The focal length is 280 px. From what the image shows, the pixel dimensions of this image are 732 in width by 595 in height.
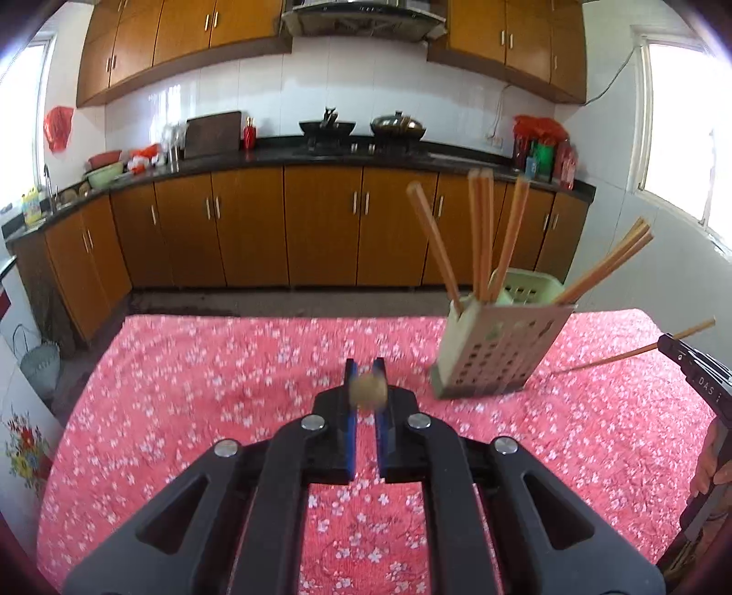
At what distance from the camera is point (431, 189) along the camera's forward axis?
1338 mm

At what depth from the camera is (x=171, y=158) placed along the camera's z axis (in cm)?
143.8

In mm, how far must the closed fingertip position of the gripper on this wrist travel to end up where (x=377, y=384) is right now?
28

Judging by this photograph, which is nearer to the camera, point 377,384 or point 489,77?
point 377,384

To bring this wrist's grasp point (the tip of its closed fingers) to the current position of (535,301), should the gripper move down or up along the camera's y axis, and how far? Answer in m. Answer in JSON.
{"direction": "up", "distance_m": 0.032}

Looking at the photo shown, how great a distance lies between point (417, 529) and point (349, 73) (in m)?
2.06

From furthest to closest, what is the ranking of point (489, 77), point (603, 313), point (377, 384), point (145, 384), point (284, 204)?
1. point (489, 77)
2. point (284, 204)
3. point (603, 313)
4. point (145, 384)
5. point (377, 384)

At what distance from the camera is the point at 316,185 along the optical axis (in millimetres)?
1278

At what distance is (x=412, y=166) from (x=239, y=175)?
85.4 cm

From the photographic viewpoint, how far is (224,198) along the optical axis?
124.8 cm

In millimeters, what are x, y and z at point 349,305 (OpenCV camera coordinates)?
(-83, 36, 1550)

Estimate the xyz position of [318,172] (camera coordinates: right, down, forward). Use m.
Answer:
(-0.220, -0.604, 1.244)

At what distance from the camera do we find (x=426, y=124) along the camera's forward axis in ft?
5.34

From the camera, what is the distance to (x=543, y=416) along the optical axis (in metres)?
0.28

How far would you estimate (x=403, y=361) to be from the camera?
1.180 ft

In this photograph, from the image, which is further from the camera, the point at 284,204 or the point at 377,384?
the point at 284,204

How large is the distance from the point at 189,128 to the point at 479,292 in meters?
2.09

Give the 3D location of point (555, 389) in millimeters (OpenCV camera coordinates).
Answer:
(273, 130, 319)

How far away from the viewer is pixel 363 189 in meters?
1.32

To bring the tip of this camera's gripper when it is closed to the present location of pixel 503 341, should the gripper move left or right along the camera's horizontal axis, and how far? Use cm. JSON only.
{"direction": "right", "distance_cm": 14.1}

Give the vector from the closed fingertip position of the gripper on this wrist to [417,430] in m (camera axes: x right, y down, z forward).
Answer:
(0.016, 0.004, -0.056)

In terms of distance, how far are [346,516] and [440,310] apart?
4.737ft

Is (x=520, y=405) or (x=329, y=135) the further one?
(x=329, y=135)

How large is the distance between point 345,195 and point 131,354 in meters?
1.20

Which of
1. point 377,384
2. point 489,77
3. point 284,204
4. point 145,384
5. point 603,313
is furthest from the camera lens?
point 489,77

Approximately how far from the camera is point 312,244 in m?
1.45

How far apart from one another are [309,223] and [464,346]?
1.26 m
